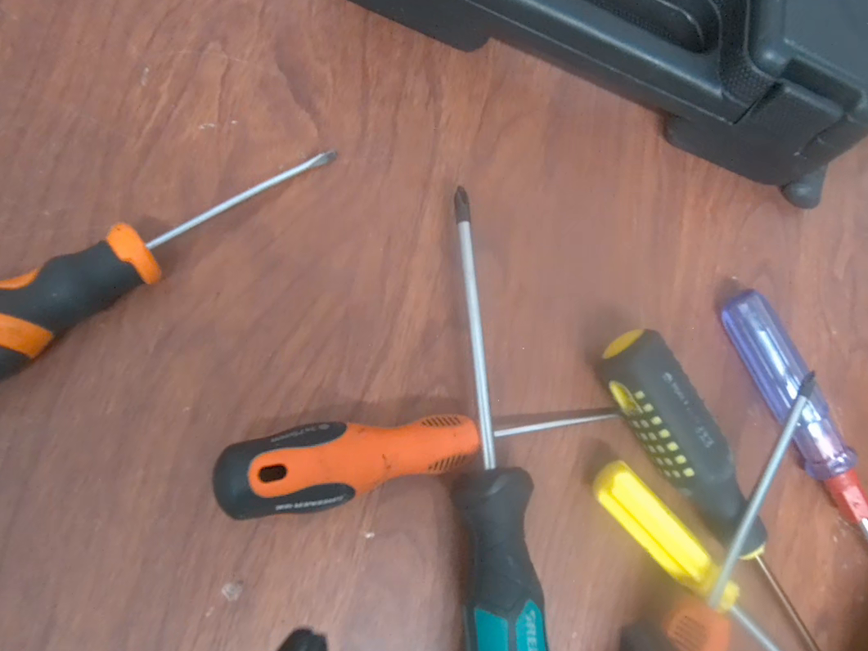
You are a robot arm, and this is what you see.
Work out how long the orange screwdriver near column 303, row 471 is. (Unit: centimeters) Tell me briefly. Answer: Roughly 8.5 cm at its longest.
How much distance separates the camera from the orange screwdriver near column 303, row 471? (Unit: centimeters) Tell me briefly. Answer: Close to 16.6 cm.
